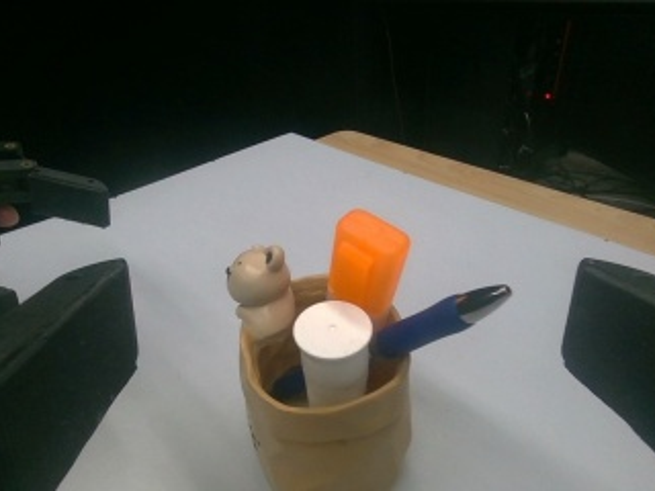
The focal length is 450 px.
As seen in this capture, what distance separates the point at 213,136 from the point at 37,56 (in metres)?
0.458

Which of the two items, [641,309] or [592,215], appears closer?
[641,309]

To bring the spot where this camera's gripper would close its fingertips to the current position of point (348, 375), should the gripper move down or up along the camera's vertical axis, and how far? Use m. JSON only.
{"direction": "down", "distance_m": 0.037}

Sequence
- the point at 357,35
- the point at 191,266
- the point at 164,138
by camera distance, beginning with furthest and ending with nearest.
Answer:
1. the point at 357,35
2. the point at 164,138
3. the point at 191,266

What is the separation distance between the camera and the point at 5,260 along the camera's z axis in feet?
1.226

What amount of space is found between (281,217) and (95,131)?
0.746m

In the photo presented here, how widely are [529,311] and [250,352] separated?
202mm

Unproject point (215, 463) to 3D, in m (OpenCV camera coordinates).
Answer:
(-0.055, 0.108, 0.216)

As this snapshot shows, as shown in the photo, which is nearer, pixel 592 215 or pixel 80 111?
pixel 592 215

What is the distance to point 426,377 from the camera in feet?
0.842

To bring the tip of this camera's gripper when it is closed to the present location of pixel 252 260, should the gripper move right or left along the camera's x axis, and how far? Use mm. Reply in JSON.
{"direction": "left", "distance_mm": 33}

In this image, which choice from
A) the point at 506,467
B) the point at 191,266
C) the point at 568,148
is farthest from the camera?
the point at 568,148

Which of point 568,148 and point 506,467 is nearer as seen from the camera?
point 506,467

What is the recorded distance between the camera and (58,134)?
0.895 metres

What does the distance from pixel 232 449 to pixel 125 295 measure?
0.170m

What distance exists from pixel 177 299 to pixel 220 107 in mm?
975

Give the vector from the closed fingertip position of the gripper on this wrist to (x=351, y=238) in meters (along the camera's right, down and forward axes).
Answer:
(0.006, -0.009, 0.046)

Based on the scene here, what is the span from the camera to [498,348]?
10.76 inches

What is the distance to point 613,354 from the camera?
82 mm

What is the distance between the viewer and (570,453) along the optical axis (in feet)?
0.710

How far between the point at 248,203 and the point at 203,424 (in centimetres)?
25.4

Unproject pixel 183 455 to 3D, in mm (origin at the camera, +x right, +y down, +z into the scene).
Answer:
(-73, 106, 220)

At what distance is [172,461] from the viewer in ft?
0.713

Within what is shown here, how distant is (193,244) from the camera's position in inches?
15.25

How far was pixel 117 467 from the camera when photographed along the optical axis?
0.706ft

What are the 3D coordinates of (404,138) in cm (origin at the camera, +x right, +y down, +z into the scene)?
(26.4, -37.4, 156.7)

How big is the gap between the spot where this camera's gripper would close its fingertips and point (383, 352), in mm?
68
